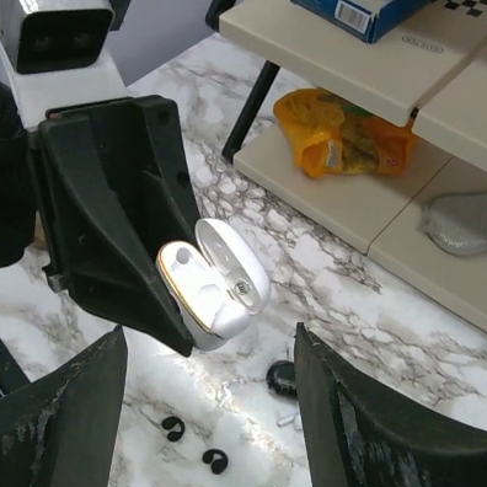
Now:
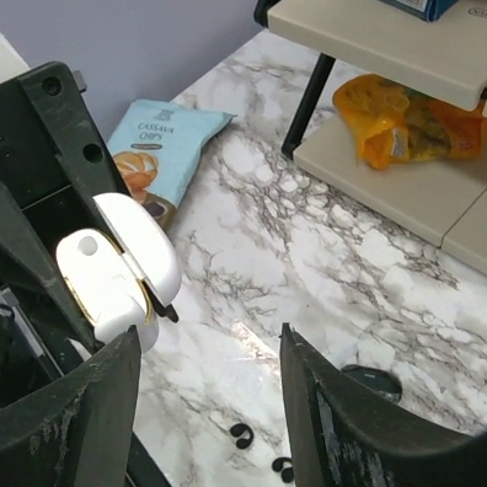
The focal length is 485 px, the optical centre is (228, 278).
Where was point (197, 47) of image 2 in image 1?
[142, 45]
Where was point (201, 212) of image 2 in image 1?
hidden
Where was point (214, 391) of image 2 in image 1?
[146, 384]
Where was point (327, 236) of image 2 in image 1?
[263, 239]
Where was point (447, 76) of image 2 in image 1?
[382, 94]
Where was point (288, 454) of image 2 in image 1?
[219, 446]
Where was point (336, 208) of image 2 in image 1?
[272, 212]
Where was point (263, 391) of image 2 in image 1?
[195, 385]
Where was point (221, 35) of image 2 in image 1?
[167, 36]
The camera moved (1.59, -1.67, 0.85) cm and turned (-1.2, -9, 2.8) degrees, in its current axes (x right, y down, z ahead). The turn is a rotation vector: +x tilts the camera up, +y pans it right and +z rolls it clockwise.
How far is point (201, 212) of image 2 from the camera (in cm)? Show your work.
Match in image 1: hidden, so can't triangulate
Depth: about 68.3 cm
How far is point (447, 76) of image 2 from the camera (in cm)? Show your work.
Match in image 1: (382, 94)
Lens distortion: small
Without the rotation = (382, 94) rotated by (1.2, 9, -2.8) degrees = (462, 60)
Parallax in y = 60 - 76 = -16 px
Pixels from centre = 60 - 278 = -218 px
Depth = (focal length * move down - pixels from centre * move ahead) / parallax = (485 * (-1.67) - (-218) * 0.85) / (-16) = (-809.95 - (-185.3)) / (-16) = -624.65 / (-16) = 39.0 cm
